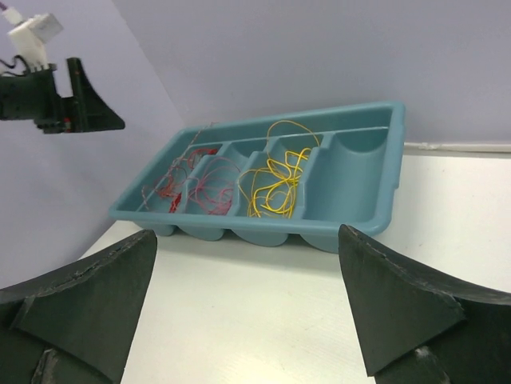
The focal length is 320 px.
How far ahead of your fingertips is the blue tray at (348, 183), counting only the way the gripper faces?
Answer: 281mm
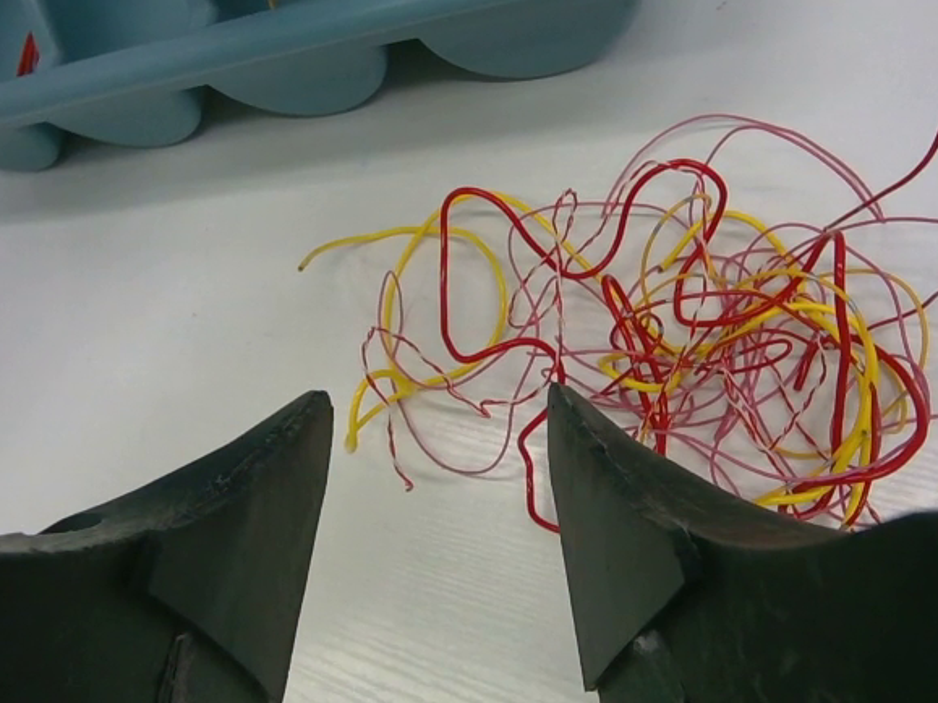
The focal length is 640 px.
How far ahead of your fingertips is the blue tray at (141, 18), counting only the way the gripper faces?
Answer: 344mm
